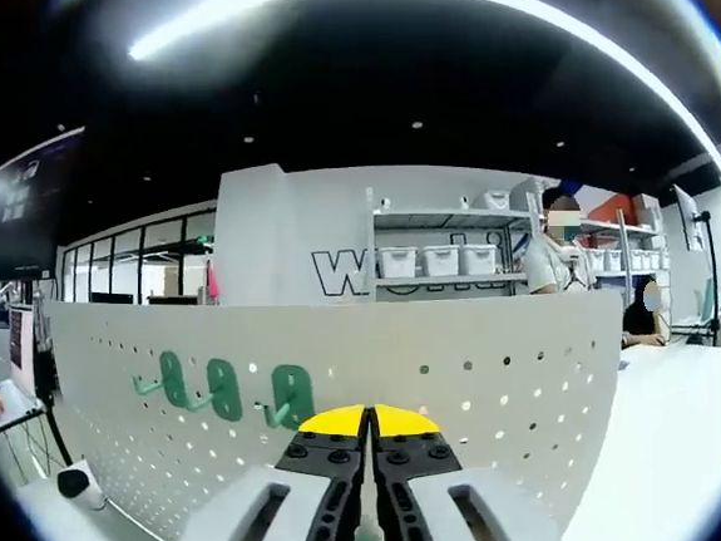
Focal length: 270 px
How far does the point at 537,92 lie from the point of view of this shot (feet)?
About 5.2 feet.

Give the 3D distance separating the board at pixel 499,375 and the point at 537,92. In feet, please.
About 8.9 feet.

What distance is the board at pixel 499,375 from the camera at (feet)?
About 0.4 feet.

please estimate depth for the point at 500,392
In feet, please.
About 0.4 feet.

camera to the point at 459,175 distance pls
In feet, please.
About 9.0 feet.

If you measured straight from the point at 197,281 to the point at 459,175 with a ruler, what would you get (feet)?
About 12.2 feet.

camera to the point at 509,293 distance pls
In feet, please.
About 8.0 feet.

